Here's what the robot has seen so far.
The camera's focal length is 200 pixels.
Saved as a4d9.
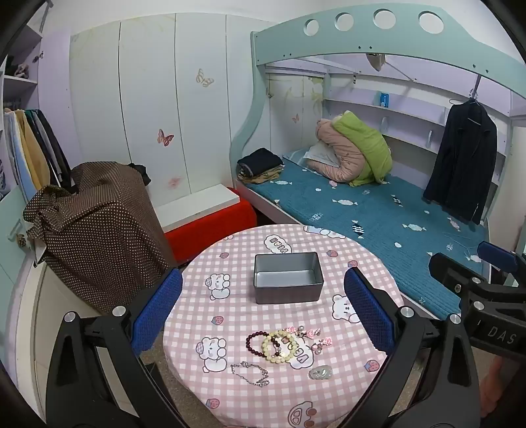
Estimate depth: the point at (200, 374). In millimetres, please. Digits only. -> 275
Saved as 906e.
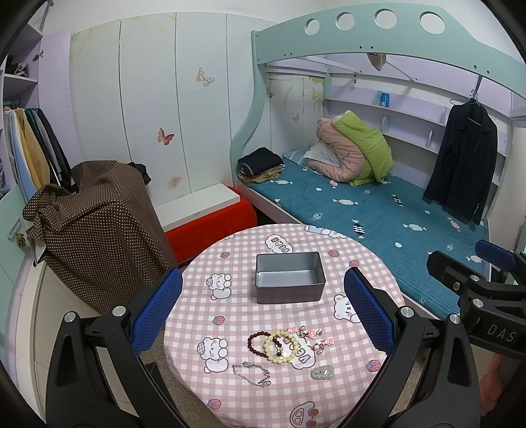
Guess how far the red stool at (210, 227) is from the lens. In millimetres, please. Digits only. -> 1342
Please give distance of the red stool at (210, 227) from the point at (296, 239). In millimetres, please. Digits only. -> 884
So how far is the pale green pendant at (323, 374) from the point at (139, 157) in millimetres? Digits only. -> 1476
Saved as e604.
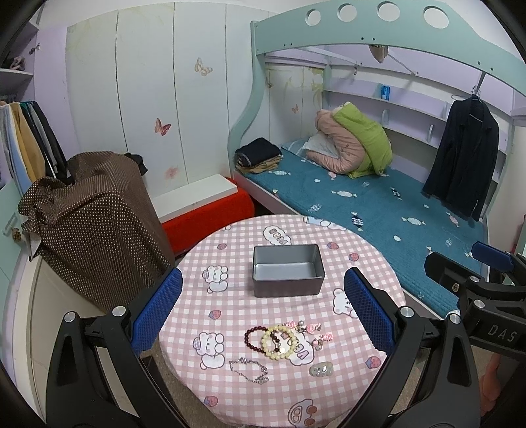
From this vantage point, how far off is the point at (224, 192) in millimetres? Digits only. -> 1385
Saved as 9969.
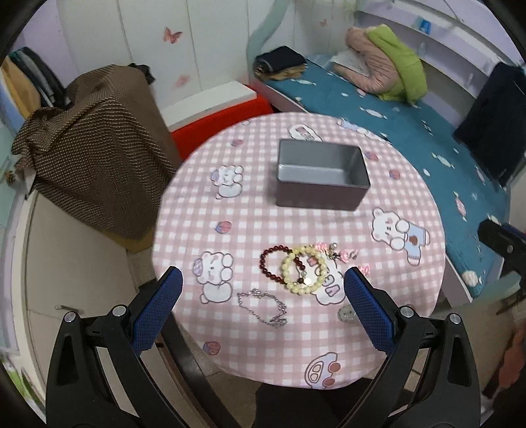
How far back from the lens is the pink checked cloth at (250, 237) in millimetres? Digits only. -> 312
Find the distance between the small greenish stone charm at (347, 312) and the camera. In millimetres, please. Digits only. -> 240
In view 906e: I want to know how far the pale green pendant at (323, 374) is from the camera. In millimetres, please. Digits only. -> 265
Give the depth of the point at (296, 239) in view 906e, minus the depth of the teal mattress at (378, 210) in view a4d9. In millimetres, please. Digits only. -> -578
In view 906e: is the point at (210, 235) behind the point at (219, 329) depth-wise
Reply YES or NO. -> YES.
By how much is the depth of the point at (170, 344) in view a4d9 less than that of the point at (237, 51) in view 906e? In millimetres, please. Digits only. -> 861
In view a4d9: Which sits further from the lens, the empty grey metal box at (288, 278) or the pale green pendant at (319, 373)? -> empty grey metal box
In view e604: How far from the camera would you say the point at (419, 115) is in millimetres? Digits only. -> 1147
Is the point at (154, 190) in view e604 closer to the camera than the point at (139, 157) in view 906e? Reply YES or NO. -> NO.
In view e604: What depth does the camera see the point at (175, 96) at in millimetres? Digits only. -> 1122
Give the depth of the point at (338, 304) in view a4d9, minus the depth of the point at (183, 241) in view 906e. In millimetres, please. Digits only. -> -851
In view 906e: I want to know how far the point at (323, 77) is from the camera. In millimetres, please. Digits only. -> 1738
